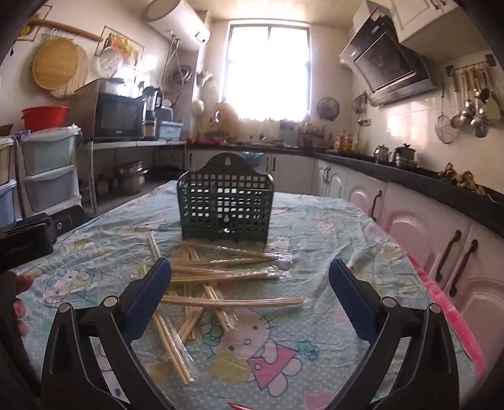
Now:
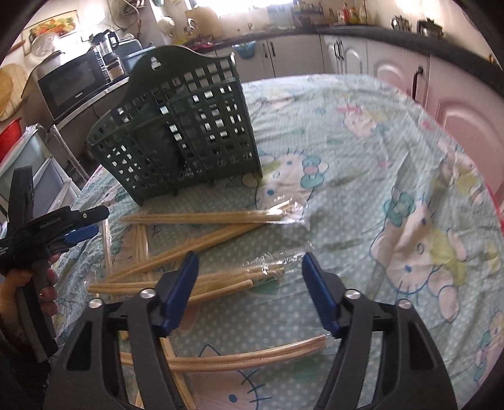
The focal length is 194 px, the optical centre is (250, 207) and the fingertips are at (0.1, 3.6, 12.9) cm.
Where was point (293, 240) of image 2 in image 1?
[283, 267]
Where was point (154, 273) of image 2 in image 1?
[207, 268]
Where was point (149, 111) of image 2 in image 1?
[215, 187]
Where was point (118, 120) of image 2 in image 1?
[189, 182]
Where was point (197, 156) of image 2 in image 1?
[237, 222]
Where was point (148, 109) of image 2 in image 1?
[215, 186]
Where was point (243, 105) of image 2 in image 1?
[271, 204]
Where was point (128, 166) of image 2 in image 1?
[194, 211]
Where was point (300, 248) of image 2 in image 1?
[287, 270]
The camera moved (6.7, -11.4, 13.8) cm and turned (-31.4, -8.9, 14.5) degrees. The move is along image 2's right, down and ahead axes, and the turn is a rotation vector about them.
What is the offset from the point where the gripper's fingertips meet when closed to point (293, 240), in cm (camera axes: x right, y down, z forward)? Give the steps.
Match in image 1: (283, 267)
Lens distortion: small
With the camera's turn undone = (283, 267) rotated by (31.4, 8.9, -14.5) degrees = (316, 144)
Disparity in y = 144 − 240 = -96 px
Pixels from centre = 144 − 207 = -63 px
Depth = (focal length × move down − pixels from centre × move ahead) ÷ disparity = (194 × (-11.4) − (-63) × 13.8) ÷ (-96) = (-2211.6 − (-869.4)) ÷ (-96) = -1342.2 ÷ (-96) = 14.0 cm
Right of the camera ≈ 3.2 cm
Down from the camera ≈ 2.5 cm
Offset = (right, down, depth) − fingertips = (3.2, 2.5, 14.0) − (0.1, 3.6, 12.9) = (3.1, -1.1, 1.1) cm
Is that point where the fingertips would close? maybe
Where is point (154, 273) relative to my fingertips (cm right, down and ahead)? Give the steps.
Match in image 1: (207, 268)
Lens distortion: large, but it mostly cancels out here
With the camera's turn undone = (207, 268) rotated by (31.4, 8.9, -14.5) degrees = (241, 164)
Disparity in y = 164 − 273 = -109 px
Pixels from centre = 164 − 207 = -43 px
Depth = (focal length × move down − pixels from centre × move ahead) ÷ disparity = (194 × (-11.4) − (-43) × 13.8) ÷ (-109) = (-2211.6 − (-593.4)) ÷ (-109) = -1618.2 ÷ (-109) = 14.8 cm
Right of the camera ≈ -8.4 cm
Down from the camera ≈ 5.9 cm
Offset = (right, down, depth) − fingertips = (-8.4, 5.9, 14.8) − (0.1, 3.6, 12.9) = (-8.5, 2.3, 1.9) cm
Is that point where the fingertips would close? no
